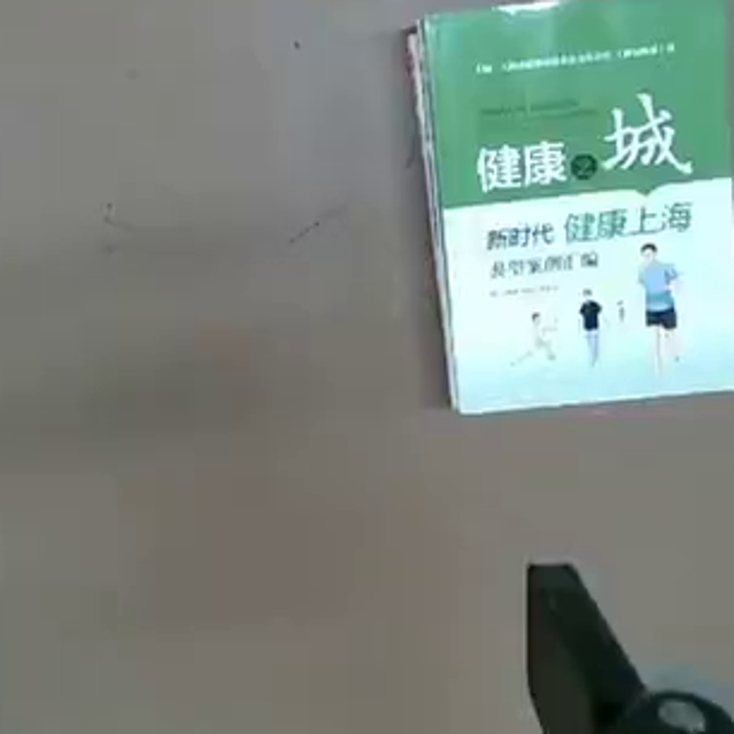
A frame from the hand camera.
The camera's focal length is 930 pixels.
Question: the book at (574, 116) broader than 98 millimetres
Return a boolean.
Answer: True

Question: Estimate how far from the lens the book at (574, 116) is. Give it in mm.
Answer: Roughly 537 millimetres

